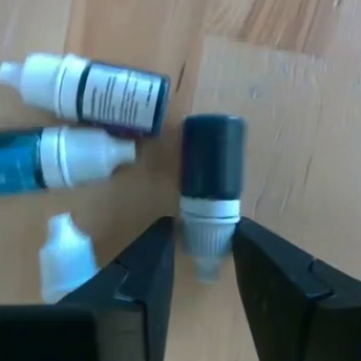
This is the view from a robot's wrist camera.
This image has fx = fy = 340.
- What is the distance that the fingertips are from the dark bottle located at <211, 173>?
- 0.024 meters
